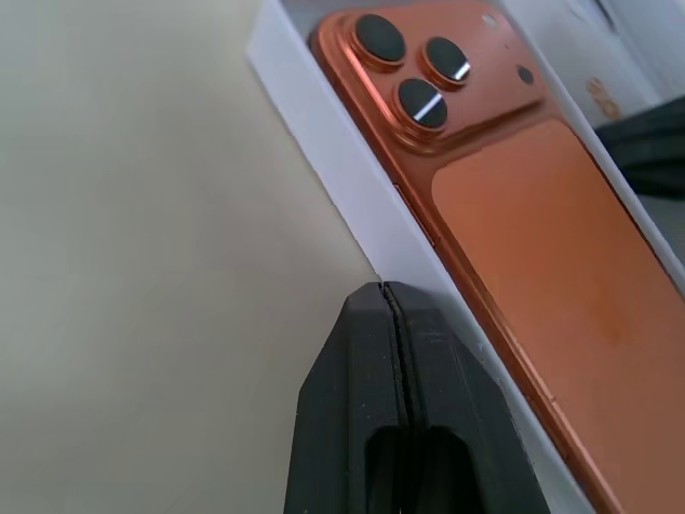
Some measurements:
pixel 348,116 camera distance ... 10.1 centimetres
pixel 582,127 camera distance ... 12.1 centimetres
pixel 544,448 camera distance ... 8.6 centimetres
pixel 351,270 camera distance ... 11.1 centimetres
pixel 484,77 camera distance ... 11.0 centimetres
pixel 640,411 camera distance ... 9.2 centimetres
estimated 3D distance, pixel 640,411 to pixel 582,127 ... 7.7 centimetres
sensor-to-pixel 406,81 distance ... 9.8 centimetres
